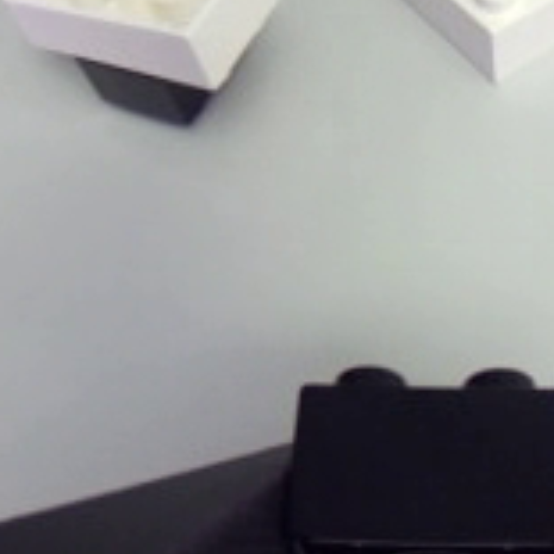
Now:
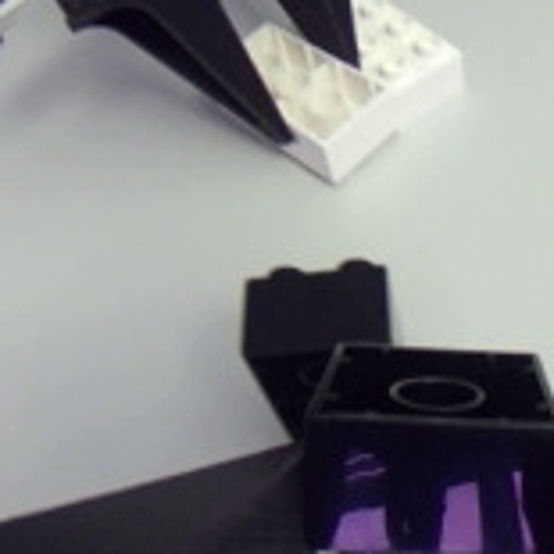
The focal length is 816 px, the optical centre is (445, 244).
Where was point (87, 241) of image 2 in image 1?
[80, 216]
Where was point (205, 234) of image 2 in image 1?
[254, 214]
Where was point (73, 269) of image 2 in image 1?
[61, 257]
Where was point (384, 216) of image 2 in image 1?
[495, 199]
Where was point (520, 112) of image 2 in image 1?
out of view
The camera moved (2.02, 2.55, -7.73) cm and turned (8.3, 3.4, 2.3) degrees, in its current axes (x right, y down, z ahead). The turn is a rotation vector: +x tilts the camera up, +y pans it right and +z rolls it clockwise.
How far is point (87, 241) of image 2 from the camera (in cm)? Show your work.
In image 1: (80, 216)
Lens distortion: too large to triangulate
Depth by eye ≈ 26.3 cm
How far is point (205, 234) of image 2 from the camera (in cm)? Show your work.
In image 1: (254, 214)
Lens distortion: too large to triangulate
Depth by eye ≈ 26.2 cm
